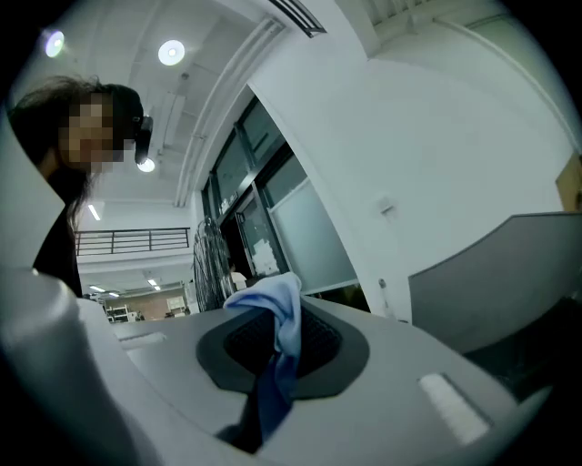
the spot at pixel (284,258) / the spot at pixel (307,113) distance (m): 1.64
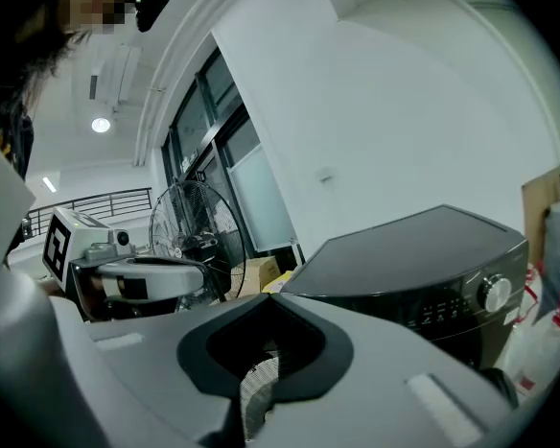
the spot at pixel (258,197) / the spot at pixel (195,98) distance (m): 2.74
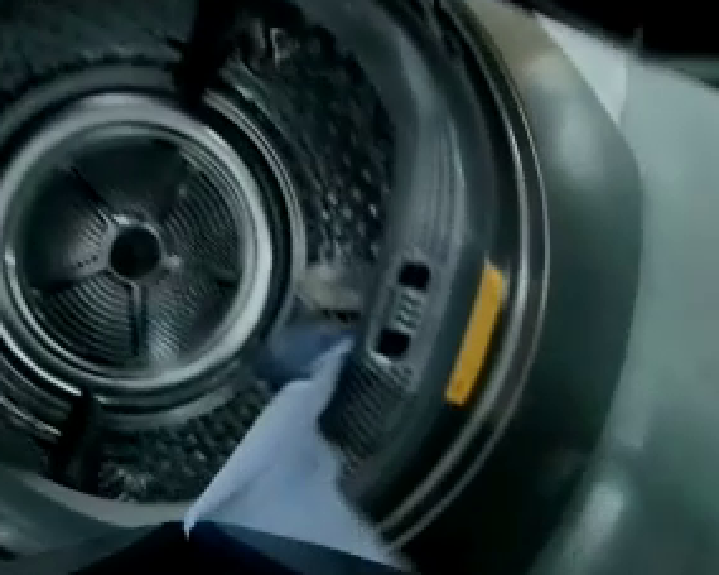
the spot at pixel (490,286) / the spot at pixel (392,485) distance (m): 0.16
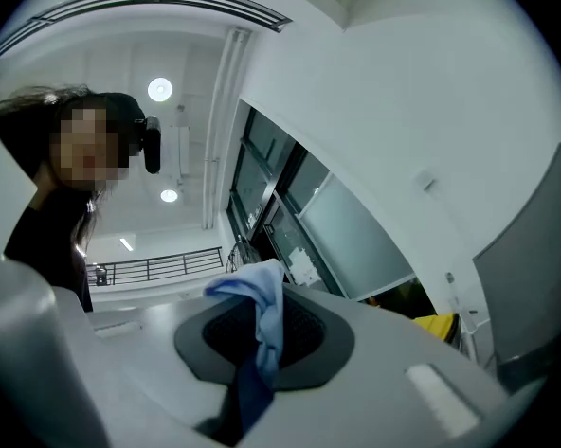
the spot at pixel (355,163) / the spot at pixel (230,99) distance (m): 3.08
